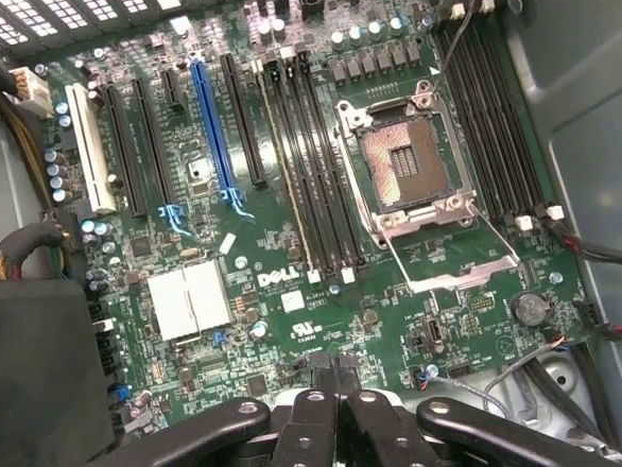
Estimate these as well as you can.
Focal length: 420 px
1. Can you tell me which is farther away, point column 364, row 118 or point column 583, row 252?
point column 364, row 118
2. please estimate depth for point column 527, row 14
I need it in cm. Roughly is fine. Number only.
26
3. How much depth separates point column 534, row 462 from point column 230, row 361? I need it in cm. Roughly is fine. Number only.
19
